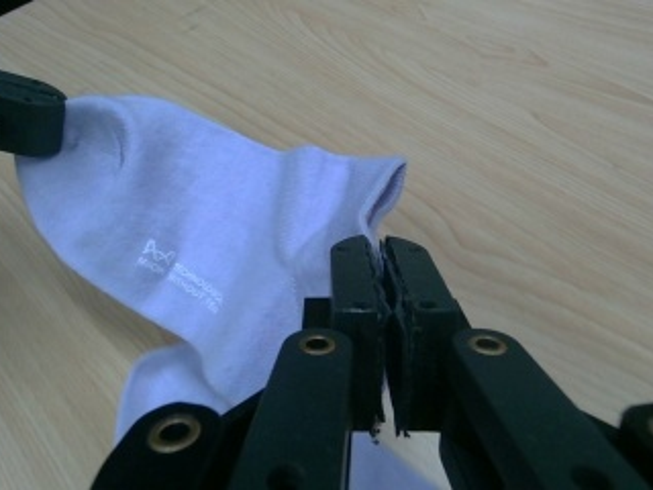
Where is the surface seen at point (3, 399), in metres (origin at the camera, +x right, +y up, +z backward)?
(-0.143, -0.068, -0.198)

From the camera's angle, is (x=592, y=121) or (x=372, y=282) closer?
(x=372, y=282)

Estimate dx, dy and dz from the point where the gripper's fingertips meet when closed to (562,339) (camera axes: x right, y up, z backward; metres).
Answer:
(0.090, -0.034, -0.075)

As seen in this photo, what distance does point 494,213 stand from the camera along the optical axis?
8.98 inches

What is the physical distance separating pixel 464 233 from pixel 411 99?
0.359 ft

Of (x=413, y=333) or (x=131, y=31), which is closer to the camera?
(x=413, y=333)

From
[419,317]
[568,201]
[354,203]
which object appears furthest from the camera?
[568,201]

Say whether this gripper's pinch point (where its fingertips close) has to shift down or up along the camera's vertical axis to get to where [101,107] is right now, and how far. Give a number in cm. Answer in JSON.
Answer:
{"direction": "up", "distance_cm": 5.7}

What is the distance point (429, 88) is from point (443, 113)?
0.026 meters

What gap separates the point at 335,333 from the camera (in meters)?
0.072

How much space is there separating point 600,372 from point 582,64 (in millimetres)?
213

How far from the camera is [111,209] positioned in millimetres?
167

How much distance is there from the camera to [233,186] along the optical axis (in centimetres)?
16.5

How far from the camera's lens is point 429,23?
332 mm

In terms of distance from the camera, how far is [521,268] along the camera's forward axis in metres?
0.208

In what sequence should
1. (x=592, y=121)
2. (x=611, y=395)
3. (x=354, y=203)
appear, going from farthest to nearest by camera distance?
(x=592, y=121) → (x=611, y=395) → (x=354, y=203)

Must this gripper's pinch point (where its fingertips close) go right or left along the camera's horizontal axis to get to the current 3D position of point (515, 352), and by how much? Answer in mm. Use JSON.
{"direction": "right", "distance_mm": 17}

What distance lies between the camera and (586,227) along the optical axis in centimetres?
21.7

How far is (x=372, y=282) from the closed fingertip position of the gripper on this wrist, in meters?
0.026

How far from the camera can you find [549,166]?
0.242 meters

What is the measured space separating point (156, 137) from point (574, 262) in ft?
0.630

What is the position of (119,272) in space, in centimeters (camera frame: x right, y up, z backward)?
(-7.8, -1.0, -16.8)

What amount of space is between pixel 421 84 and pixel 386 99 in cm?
2.7

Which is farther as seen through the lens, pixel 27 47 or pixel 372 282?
pixel 27 47

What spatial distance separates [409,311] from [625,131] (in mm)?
248

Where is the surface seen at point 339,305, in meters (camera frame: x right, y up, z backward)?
(0.002, -0.011, -0.078)

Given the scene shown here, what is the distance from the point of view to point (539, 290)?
0.201m
